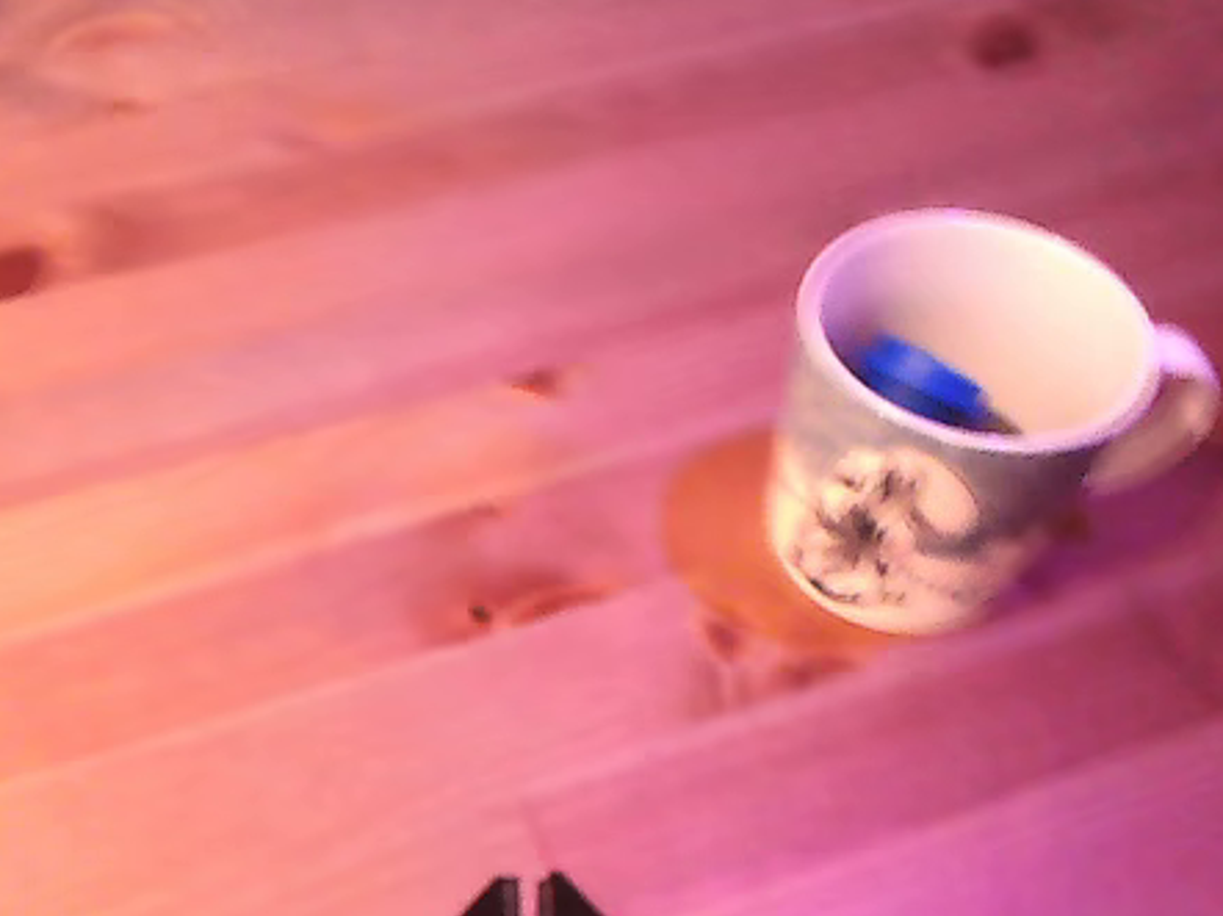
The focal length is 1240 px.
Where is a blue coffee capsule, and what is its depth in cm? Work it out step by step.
Pixel: (900, 372)
Edge pixels: (865, 354), (1011, 427)
Apparent size = sqrt((1011 - 865)^2 + (427 - 354)^2) = 163 px
Actual size ≈ 4.8 cm
Depth = focal length * actual size / apparent size = 1240 * 4.8 / 163 = 36.5 cm
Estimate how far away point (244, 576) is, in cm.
36.0
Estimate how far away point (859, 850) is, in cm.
31.2
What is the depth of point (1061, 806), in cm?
31.9
